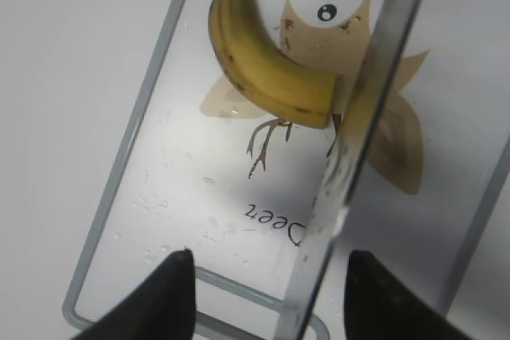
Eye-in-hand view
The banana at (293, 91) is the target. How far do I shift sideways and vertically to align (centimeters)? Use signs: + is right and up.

(+1.4, +2.7)

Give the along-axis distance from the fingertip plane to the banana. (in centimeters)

13.7

